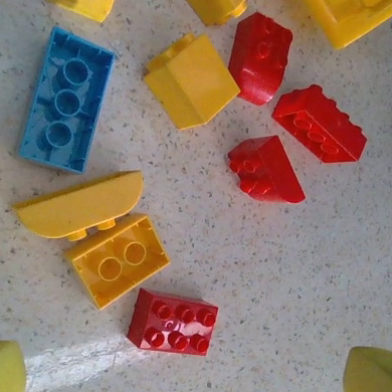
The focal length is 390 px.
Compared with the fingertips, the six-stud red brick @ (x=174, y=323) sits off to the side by 0.5 cm left.
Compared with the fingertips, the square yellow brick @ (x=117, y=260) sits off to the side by 3.6 cm left.
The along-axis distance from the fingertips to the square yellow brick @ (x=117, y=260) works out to 10.8 cm.
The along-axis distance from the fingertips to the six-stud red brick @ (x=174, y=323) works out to 11.2 cm.
